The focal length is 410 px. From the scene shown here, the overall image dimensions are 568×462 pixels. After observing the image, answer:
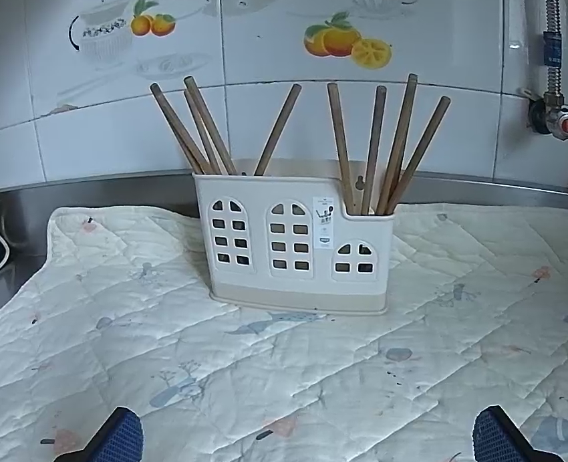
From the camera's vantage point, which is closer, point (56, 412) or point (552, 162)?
point (56, 412)

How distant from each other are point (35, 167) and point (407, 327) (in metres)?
0.604

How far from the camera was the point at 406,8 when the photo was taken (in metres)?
0.404

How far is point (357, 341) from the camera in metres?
0.364

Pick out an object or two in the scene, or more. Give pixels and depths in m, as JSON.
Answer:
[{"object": "quilted mat", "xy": [306, 415], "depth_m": 0.285}, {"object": "cream utensil holder", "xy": [297, 253], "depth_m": 0.392}]

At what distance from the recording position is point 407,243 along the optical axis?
480mm

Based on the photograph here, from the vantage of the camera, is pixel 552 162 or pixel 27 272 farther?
pixel 27 272

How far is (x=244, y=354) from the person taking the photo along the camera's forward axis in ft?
1.172

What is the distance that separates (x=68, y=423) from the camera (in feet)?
0.911

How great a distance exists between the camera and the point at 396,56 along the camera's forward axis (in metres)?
0.431

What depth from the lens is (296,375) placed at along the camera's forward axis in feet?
1.078

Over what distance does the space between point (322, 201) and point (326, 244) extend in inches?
1.68

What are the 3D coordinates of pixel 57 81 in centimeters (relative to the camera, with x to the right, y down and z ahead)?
(-33.3, -23.3, 51.8)

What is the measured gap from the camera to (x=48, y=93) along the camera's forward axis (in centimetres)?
52.8

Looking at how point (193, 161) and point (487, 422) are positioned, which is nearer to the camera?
point (487, 422)

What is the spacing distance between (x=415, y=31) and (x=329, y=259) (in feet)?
0.918

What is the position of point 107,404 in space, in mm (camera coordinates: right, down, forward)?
(-150, 140, 300)
